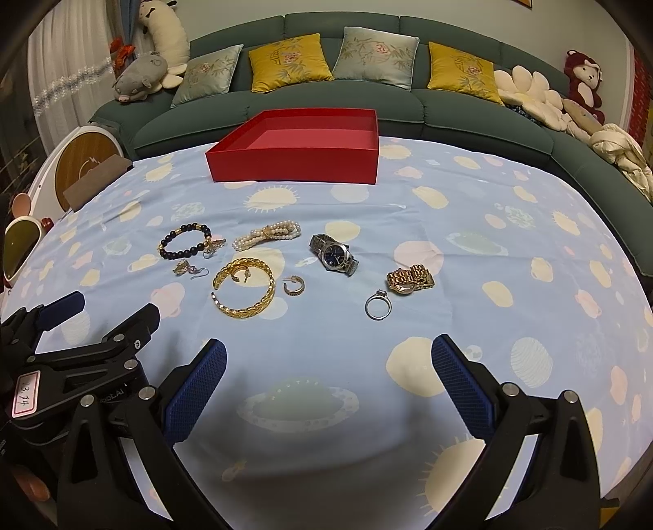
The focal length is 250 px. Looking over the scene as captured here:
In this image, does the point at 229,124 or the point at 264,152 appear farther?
the point at 229,124

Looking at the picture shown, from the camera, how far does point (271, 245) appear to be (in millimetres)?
242

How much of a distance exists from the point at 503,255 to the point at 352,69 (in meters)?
1.265

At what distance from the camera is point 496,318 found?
17.2 centimetres

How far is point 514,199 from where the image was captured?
0.962ft

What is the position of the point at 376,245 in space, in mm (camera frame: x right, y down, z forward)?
(47, -18, 234)

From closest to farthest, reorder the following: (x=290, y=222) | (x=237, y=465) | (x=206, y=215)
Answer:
1. (x=237, y=465)
2. (x=290, y=222)
3. (x=206, y=215)

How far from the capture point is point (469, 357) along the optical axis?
0.153m

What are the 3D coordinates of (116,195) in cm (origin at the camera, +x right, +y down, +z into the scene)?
(-43.6, -14.3, 36.8)

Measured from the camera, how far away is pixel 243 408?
0.449ft

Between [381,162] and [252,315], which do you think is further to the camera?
[381,162]

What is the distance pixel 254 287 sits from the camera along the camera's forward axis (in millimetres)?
207

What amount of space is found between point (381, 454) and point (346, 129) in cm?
53.0

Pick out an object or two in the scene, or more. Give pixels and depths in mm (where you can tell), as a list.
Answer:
- gold hoop earring (293, 284)
- dark bead bracelet (186, 241)
- pearl bracelet (267, 235)
- silver watch (335, 254): 215 mm
- open red box (294, 163): 303 mm
- silver ring (378, 306)

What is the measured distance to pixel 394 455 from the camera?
0.113m

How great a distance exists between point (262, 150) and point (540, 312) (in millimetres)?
365

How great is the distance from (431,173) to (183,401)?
1.253 feet

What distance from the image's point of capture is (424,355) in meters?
0.158
